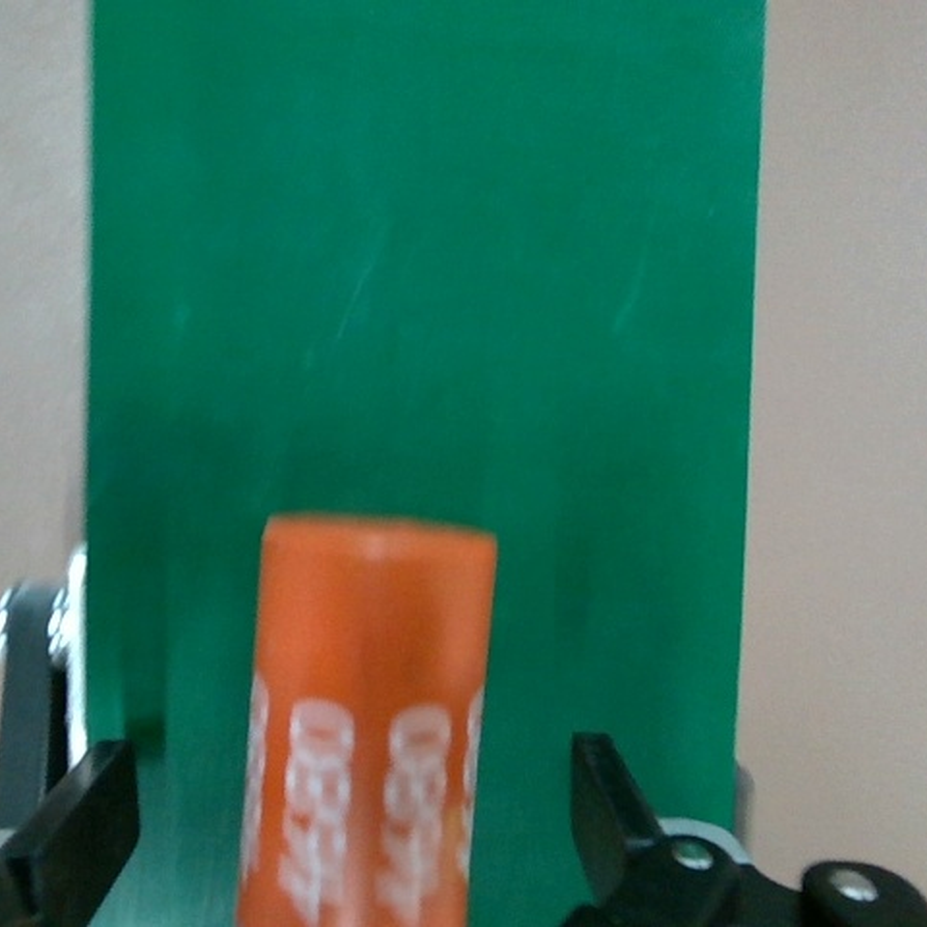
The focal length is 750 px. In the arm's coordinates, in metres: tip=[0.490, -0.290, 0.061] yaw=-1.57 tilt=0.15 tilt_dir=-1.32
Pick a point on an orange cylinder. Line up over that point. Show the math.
Orange cylinder: at (375, 607)
Going straight down, the gripper lands at: (358, 754)
Offset right in the image ≈ 0.000 m
Offset up in the image ≈ 0.042 m
Image right, in the arm's axes = (cos(yaw), sin(yaw)) = (cos(-1.57), sin(-1.57)) = (0.001, -1.000)
Image up, in the arm's axes = (-sin(yaw), cos(yaw)) = (1.000, 0.001)
Move = offset right · image right + offset up · image up = 0.000 · (0.001, -1.000) + 0.042 · (1.000, 0.001) = (0.042, 0.000) m
Target = tip + move = (0.490, -0.290) + (0.042, 0.000) = (0.532, -0.290) m
Length of the move = √(0.042² + 0.000²) = 0.042 m
Lined up before the move (within 0.02 m)? 0.042 ≥ 0.02, so no
